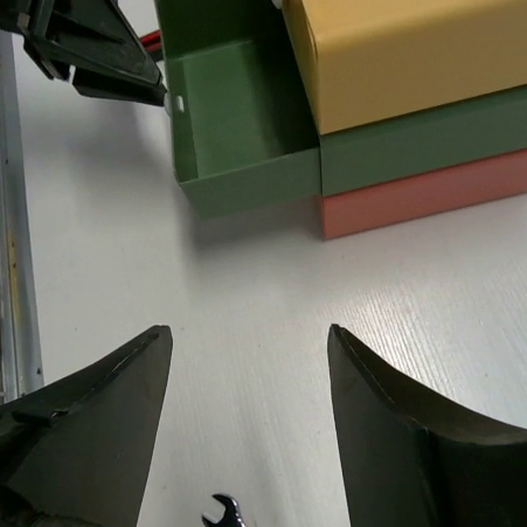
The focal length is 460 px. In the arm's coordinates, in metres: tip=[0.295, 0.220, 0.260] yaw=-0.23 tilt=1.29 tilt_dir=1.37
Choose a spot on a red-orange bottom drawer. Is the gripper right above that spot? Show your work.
Red-orange bottom drawer: pixel (494, 178)
Going straight down, the gripper lands at: (290, 425)
Offset right in the picture ≈ 0.175 m
Offset up in the picture ≈ 0.188 m
Picture right, in the arm's axes = (cos(yaw), sin(yaw)) = (cos(-0.23), sin(-0.23)) = (0.974, -0.228)
Picture up, in the arm's axes = (-sin(yaw), cos(yaw)) = (0.228, 0.974)
Move = offset right * picture right + offset up * picture up = 0.175 * (0.974, -0.228) + 0.188 * (0.228, 0.974) = (0.213, 0.143) m
Goal = tip + move = (0.295, 0.220) + (0.213, 0.143) = (0.508, 0.363) m
Distance to move = sqrt(0.213^2 + 0.143^2) = 0.257 m
Lined up (within 0.02 m)? 0.257 >= 0.02, so no
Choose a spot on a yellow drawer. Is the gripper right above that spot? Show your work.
Yellow drawer: pixel (378, 59)
Going straight down, the gripper lands at: (290, 425)
Offset right in the picture ≈ 0.058 m
Offset up in the picture ≈ 0.152 m
Picture right, in the arm's axes = (cos(yaw), sin(yaw)) = (cos(-0.23), sin(-0.23)) = (0.974, -0.228)
Picture up, in the arm's axes = (-sin(yaw), cos(yaw)) = (0.228, 0.974)
Move = offset right * picture right + offset up * picture up = 0.058 * (0.974, -0.228) + 0.152 * (0.228, 0.974) = (0.091, 0.135) m
Goal = tip + move = (0.295, 0.220) + (0.091, 0.135) = (0.386, 0.355) m
Distance to move = sqrt(0.091^2 + 0.135^2) = 0.163 m
Lined up (within 0.02 m)? 0.163 >= 0.02, so no
